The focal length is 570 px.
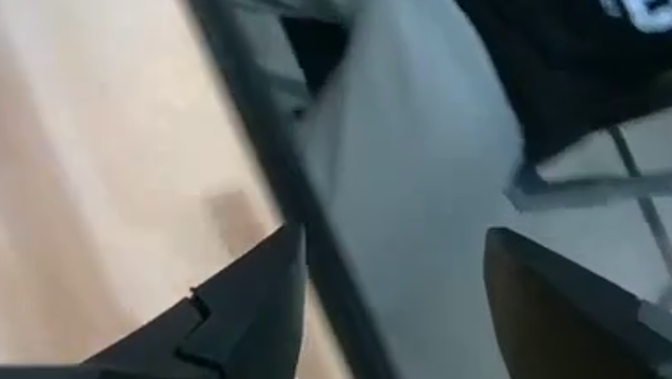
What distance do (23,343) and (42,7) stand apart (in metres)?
0.123

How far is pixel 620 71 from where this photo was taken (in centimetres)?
53.5

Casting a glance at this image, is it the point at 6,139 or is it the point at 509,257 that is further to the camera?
the point at 6,139

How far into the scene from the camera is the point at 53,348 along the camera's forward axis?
0.631ft

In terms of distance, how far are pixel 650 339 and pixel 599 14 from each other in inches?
20.55

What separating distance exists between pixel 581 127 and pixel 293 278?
0.549m

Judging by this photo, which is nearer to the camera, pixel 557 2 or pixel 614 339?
pixel 614 339

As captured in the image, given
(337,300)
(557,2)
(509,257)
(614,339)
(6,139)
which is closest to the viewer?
(614,339)

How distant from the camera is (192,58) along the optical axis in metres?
0.243

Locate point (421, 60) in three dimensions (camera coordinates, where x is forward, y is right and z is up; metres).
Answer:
(0.540, 0.083, 0.125)

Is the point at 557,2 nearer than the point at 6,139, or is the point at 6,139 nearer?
the point at 6,139

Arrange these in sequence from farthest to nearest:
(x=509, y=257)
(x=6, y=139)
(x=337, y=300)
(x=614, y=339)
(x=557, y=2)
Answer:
(x=557, y=2) > (x=337, y=300) > (x=6, y=139) > (x=509, y=257) > (x=614, y=339)

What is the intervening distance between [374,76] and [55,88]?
0.365 meters

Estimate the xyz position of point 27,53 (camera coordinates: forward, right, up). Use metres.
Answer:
(0.207, -0.114, 0.050)

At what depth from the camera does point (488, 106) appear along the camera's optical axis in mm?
556

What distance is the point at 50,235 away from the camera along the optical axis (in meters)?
0.196

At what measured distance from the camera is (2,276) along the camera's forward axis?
18.5 cm

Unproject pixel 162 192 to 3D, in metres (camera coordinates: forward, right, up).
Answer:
(0.226, -0.069, -0.001)

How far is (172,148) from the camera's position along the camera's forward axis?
0.763ft

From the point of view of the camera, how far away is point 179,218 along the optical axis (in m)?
0.228

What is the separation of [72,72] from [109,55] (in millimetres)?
17

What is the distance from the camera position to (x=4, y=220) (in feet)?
0.617

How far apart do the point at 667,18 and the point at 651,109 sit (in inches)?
3.72
